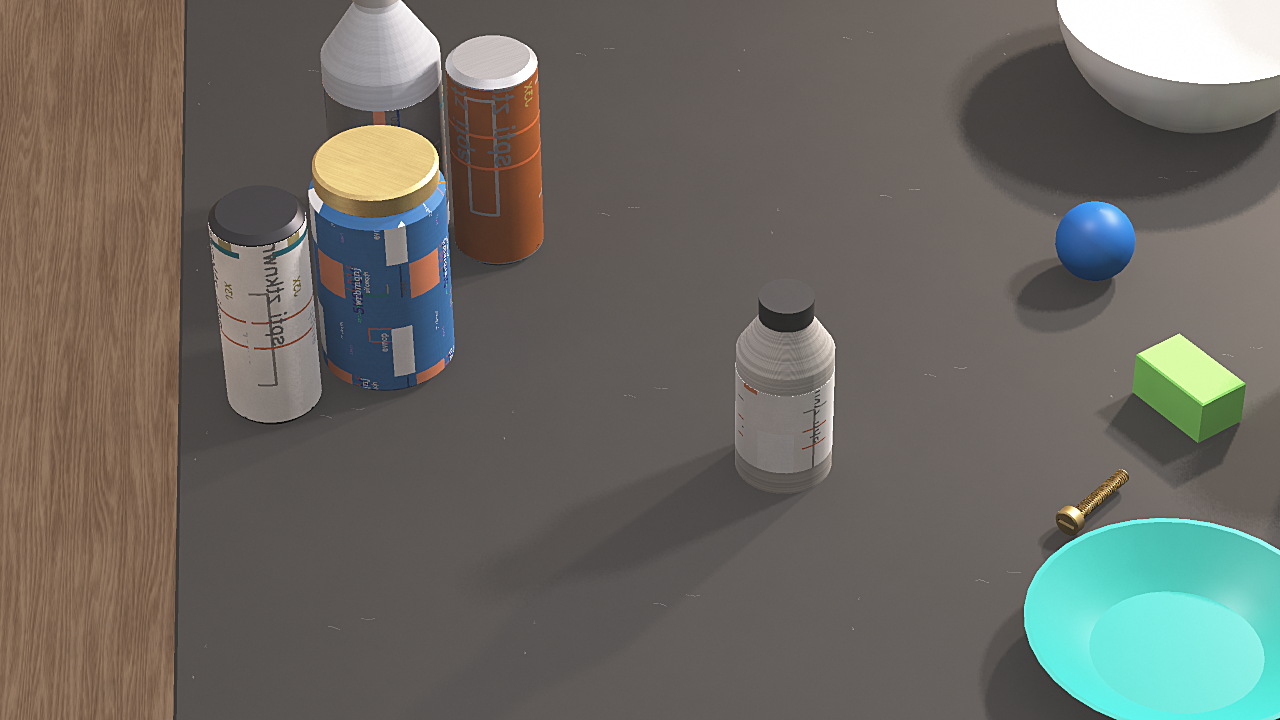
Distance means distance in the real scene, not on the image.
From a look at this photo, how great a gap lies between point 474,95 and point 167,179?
4.606ft

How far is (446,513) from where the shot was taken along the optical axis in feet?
6.114

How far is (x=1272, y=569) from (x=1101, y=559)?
0.292 feet

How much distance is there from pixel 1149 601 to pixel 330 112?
56.1cm

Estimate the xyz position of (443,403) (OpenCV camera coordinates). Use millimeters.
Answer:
(-111, 25, 1935)

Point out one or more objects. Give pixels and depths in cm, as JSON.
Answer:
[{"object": "can", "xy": [495, 149], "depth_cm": 197.4}, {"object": "jar", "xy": [382, 257], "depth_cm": 187.6}]

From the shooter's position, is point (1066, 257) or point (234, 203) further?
point (1066, 257)

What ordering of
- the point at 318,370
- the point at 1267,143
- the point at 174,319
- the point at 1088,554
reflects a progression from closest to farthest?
the point at 1088,554 → the point at 318,370 → the point at 1267,143 → the point at 174,319

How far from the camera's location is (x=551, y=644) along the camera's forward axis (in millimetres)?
1784

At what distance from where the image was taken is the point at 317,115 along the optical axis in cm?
215.4

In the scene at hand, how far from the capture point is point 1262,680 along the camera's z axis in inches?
68.94

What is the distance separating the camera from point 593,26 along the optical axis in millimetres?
2228

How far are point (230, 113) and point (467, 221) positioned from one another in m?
0.224

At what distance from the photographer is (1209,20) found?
2.194m

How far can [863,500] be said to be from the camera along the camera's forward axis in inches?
73.56

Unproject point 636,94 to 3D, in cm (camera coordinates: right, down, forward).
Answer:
(-0.2, -16.8, 216.8)

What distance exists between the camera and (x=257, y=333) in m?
1.876

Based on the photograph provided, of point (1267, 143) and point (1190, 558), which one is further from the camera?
point (1267, 143)
